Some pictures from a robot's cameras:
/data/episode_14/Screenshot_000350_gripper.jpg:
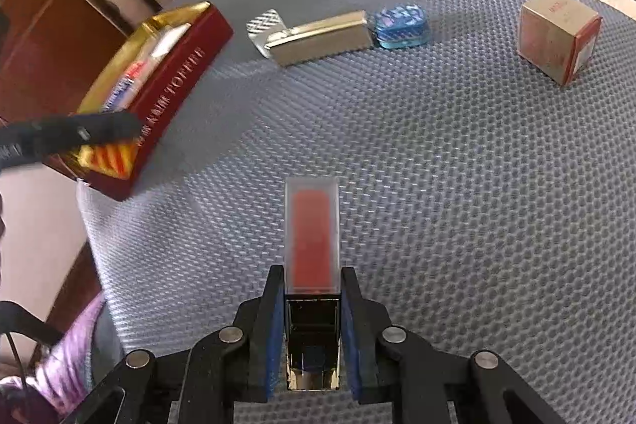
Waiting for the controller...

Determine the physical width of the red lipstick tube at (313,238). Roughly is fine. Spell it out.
two centimetres
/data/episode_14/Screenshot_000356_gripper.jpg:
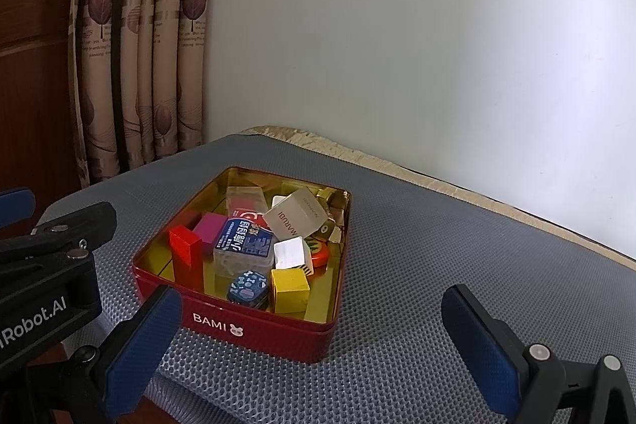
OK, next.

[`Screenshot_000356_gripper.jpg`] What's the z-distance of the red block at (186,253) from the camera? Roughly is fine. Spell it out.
twenty-six centimetres
